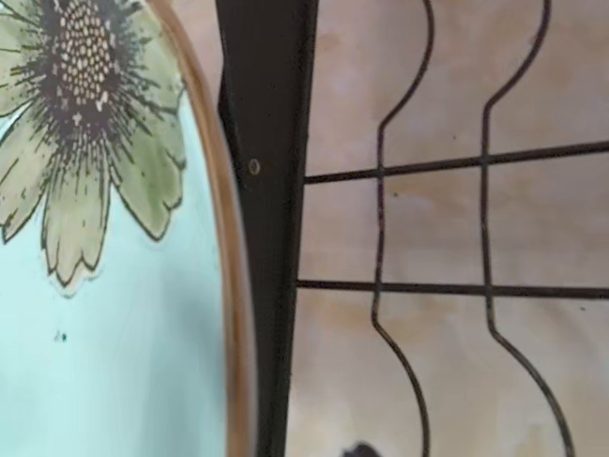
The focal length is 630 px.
As far as I can tell, point (x=39, y=219) is 16.0 cm from the camera.
The distance separating point (x=420, y=45) and point (x=404, y=355) is roughly 11.0 cm.
Between point (x=220, y=0) and point (x=420, y=45), the nearer to the camera turns out to be point (x=220, y=0).
The real-world distance between point (x=506, y=45) and point (x=39, y=219) is approximately 17.0 cm.
The extra depth of point (x=404, y=355) over point (x=144, y=165) is 10.7 cm.
Point (x=506, y=45) is at a depth of 24.0 cm.
